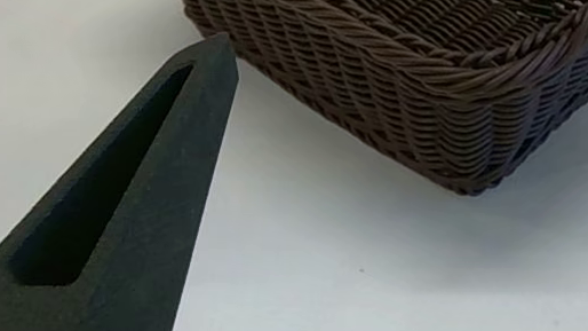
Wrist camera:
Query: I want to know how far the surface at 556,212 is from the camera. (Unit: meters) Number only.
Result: 0.335
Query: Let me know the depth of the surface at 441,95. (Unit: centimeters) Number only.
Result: 28.9
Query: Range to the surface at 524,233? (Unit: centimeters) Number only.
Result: 33.2
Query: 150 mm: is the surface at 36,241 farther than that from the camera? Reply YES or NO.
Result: NO
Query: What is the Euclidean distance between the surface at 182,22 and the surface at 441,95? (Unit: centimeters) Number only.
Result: 25.6
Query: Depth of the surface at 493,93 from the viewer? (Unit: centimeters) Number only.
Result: 28.1
